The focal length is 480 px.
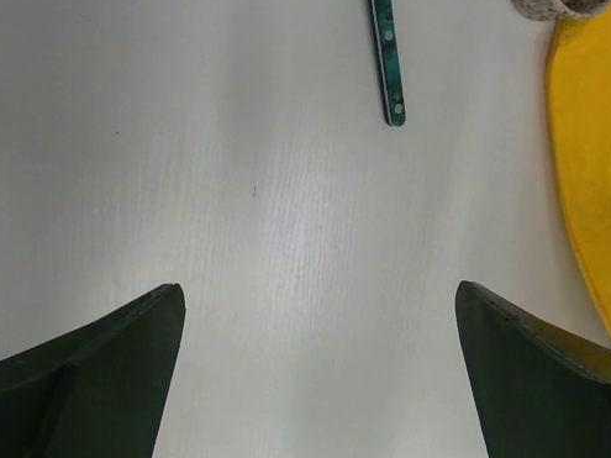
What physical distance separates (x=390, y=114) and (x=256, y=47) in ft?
0.32

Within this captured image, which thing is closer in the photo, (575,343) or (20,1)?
(575,343)

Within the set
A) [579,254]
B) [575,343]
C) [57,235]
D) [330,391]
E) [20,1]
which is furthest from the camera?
[579,254]

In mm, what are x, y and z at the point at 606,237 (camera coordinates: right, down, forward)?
(273, 8, 428)

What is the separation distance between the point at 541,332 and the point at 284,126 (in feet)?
0.74

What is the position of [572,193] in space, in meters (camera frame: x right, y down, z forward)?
(0.224, -0.030, 0.398)

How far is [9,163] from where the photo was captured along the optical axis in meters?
0.25

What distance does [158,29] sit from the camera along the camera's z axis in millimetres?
260

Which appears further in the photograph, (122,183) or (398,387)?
(398,387)

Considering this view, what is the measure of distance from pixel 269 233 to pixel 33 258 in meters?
0.14

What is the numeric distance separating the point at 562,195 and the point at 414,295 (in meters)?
0.15

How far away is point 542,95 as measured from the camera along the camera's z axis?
14.32 inches

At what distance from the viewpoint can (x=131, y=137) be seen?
0.27m

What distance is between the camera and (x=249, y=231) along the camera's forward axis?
307mm

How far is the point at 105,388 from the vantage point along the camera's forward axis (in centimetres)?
9.7

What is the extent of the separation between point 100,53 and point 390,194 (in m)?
0.20

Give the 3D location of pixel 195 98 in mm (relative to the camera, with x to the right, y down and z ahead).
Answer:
(-62, -74, 275)

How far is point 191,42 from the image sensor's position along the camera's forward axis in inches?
10.52

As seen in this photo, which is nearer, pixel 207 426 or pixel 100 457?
pixel 100 457

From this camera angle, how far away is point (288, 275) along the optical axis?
1.062ft

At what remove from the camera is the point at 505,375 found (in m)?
0.11

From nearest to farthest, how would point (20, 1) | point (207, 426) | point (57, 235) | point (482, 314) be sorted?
point (482, 314), point (20, 1), point (57, 235), point (207, 426)

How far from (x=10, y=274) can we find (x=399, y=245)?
0.24 metres
